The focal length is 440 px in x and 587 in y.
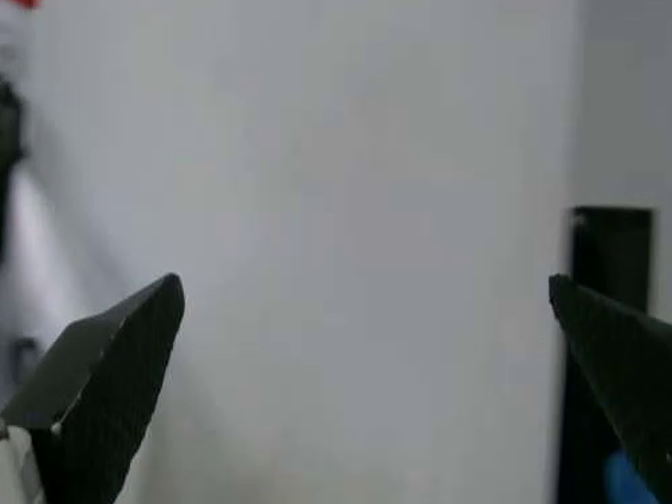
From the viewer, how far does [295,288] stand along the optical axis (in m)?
0.384

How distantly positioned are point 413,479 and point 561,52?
1.060 feet

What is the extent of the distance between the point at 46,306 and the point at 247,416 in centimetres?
17.3

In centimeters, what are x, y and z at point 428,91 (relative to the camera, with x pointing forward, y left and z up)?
(39.4, -8.2, 10.6)

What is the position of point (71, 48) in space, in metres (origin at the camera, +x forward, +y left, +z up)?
(0.360, 0.221, 0.128)

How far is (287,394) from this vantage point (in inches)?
15.12

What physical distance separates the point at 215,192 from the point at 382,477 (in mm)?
246

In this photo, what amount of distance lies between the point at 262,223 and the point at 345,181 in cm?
7.8

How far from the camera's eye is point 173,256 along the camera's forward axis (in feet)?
1.219

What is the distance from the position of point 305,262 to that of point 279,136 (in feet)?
0.279

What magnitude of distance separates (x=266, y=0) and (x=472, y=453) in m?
0.358

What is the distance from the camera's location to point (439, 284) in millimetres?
399

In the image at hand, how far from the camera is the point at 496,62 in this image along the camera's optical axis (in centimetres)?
40.1

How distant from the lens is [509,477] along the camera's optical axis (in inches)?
16.11

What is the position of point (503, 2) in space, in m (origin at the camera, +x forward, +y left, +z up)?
(0.400, -0.150, 0.167)

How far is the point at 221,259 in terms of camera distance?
1.234ft

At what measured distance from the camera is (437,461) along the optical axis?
40.1 cm

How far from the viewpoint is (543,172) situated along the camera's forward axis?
40.8 cm
